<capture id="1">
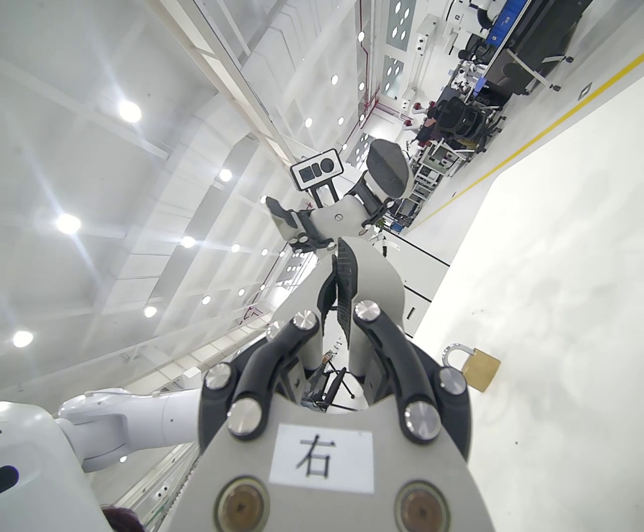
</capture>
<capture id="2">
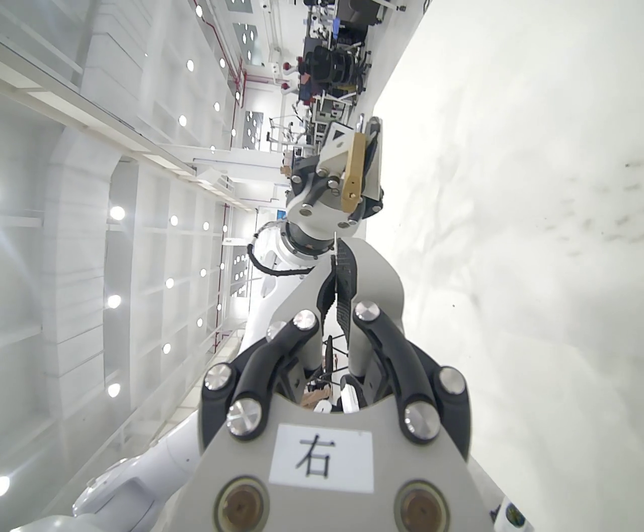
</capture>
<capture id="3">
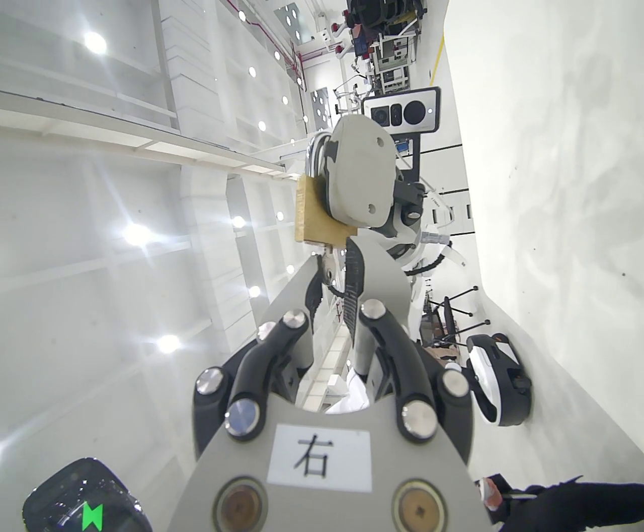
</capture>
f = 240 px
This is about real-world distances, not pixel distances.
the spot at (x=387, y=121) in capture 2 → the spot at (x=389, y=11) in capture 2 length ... 3.86 m
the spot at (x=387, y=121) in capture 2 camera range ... 0.53 m
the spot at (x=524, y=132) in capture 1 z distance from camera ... 2.75 m
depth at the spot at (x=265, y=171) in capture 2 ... 5.17 m
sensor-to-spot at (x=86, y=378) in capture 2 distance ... 2.75 m
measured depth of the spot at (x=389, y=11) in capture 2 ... 3.03 m
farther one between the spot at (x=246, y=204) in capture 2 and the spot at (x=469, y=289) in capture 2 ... the spot at (x=246, y=204) in capture 2
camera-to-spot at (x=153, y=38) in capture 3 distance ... 3.02 m
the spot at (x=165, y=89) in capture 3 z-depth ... 3.19 m
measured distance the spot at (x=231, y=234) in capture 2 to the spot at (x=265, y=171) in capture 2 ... 2.28 m
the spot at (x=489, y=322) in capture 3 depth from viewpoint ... 2.04 m
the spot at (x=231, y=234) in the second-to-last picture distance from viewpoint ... 6.52 m
